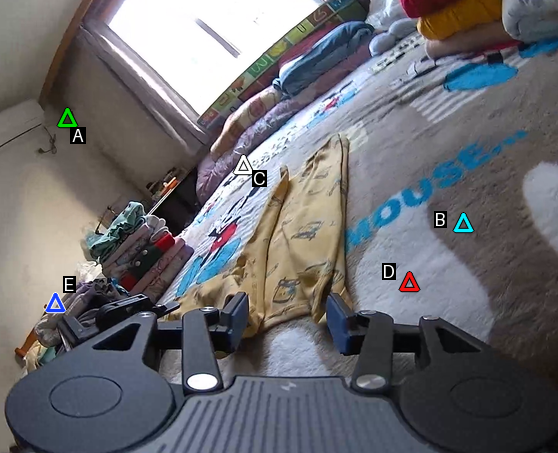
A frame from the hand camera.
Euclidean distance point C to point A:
2177 millimeters
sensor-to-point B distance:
162 millimeters
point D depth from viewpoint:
169 millimeters
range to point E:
1418 millimeters
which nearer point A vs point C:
point C
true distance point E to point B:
2099 millimeters
